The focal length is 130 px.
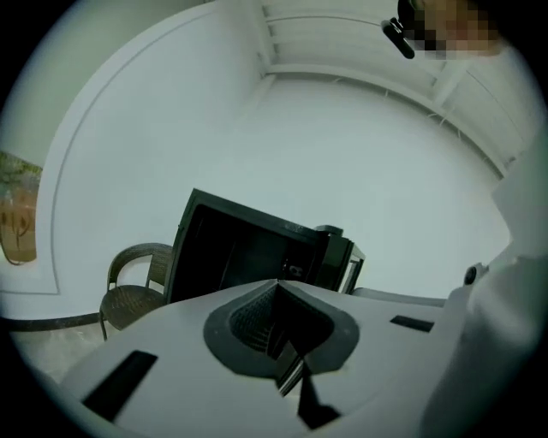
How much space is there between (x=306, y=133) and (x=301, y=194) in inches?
21.30

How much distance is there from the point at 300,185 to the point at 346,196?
1.054ft

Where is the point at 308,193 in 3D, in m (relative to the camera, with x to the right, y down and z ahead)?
(0.221, -0.166, 0.840)

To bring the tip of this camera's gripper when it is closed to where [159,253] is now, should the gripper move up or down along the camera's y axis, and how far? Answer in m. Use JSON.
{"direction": "down", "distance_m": 0.182}

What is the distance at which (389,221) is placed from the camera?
716 millimetres

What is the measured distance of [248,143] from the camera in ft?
3.193

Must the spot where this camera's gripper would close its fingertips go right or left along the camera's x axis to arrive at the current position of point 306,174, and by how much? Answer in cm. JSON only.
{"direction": "right", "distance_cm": 21.1}

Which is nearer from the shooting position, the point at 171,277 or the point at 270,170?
the point at 171,277

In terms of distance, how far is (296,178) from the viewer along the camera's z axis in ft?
2.848

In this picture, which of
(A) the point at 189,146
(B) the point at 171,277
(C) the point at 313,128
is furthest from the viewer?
(C) the point at 313,128

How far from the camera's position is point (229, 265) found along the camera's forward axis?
22.10 inches

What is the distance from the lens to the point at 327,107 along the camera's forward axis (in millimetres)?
935

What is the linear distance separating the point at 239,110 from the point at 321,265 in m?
1.488

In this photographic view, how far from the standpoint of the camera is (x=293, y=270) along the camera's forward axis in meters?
0.321

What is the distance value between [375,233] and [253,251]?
77.2 centimetres

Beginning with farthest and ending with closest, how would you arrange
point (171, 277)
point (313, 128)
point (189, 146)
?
point (313, 128) > point (189, 146) > point (171, 277)

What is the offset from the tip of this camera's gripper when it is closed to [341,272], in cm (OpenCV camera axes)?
(10.9, 4.3, 9.6)

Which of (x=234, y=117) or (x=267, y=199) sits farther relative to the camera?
(x=234, y=117)

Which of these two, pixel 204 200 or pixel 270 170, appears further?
pixel 270 170

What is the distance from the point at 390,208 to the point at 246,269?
39.34 inches

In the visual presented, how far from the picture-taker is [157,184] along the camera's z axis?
648mm

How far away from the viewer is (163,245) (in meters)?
0.708

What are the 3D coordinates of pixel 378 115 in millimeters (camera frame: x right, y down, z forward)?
(987, -1001, 843)

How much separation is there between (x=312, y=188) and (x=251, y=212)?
2.148 ft

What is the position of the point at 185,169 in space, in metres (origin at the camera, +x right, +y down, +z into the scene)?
(-0.668, -0.362, 0.811)

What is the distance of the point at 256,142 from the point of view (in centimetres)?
96.4

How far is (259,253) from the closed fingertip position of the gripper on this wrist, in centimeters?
46.6
